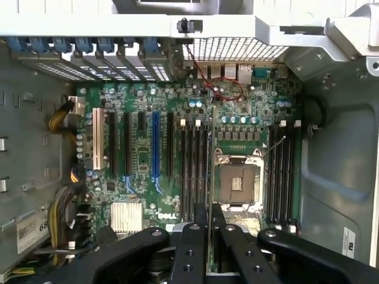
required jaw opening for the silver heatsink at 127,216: 2 inches
